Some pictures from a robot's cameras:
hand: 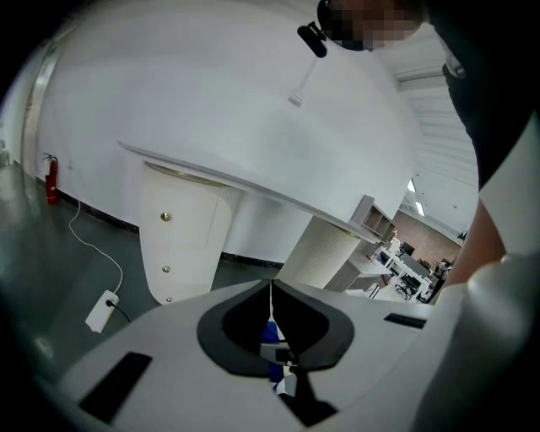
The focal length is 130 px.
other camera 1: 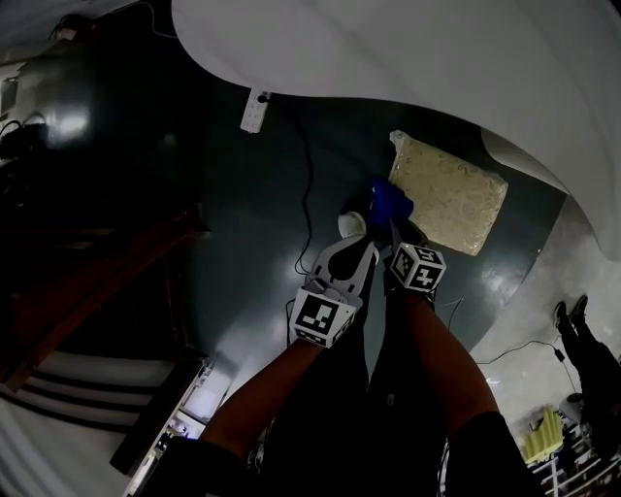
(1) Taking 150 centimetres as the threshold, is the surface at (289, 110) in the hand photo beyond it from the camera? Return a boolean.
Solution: False
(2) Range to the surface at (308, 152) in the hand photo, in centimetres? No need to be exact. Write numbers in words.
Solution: Eighty-four centimetres.
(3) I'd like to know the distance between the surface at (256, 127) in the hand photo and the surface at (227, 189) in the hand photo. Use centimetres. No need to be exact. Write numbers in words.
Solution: Fifty-seven centimetres.
